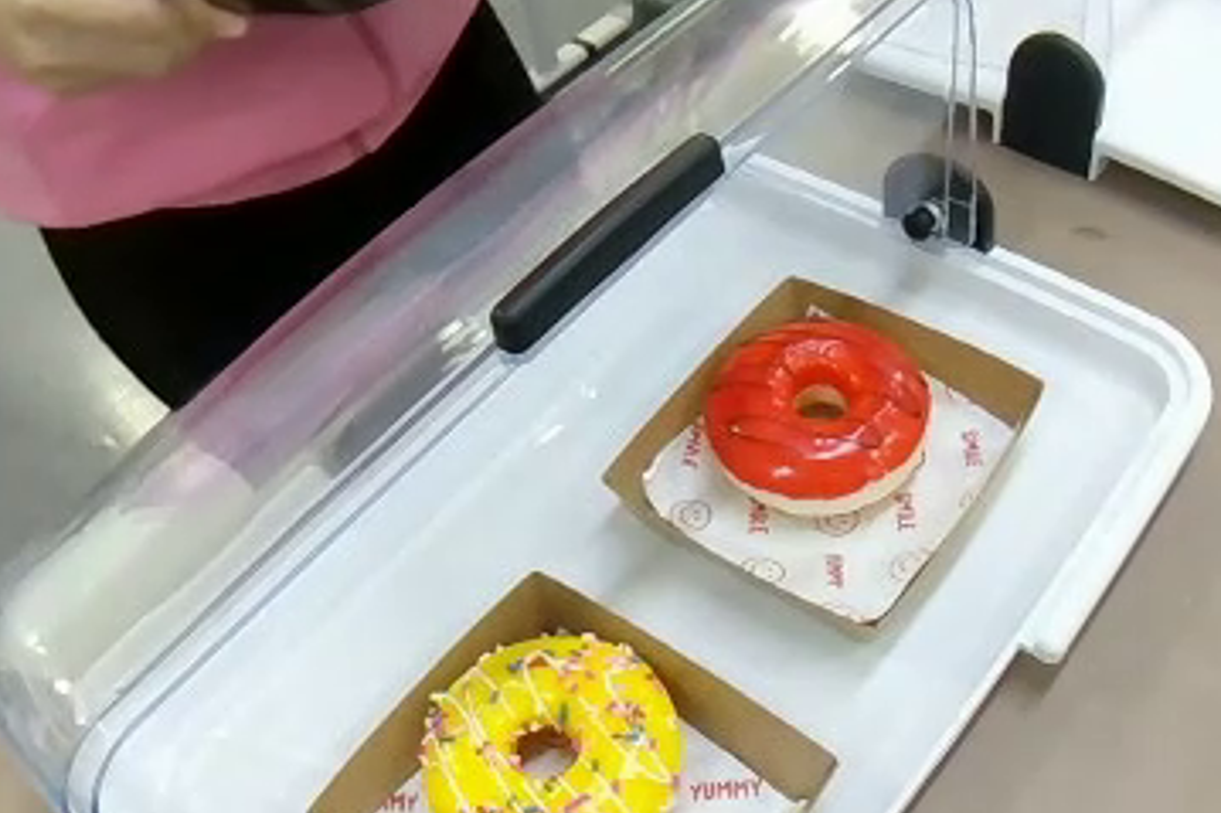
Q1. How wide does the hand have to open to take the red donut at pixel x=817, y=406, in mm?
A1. I'd put it at 90mm.

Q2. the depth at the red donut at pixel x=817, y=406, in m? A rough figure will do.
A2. 0.50m from the camera.

